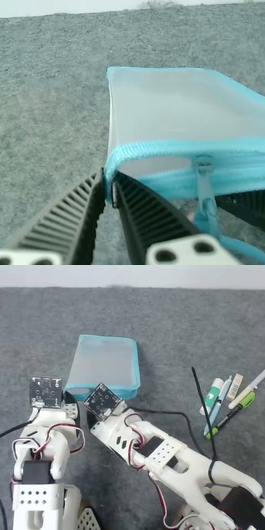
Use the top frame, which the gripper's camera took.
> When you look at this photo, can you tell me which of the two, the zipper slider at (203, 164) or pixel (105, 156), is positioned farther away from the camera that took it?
It's pixel (105, 156).
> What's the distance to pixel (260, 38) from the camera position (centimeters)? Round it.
Its depth is about 35 cm.
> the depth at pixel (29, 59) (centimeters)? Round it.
Close to 34 cm.
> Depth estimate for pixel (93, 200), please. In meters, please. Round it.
I'd estimate 0.10 m.
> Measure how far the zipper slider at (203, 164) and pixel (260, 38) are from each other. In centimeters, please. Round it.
Looks like 31 cm.
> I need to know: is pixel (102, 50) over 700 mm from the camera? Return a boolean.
False
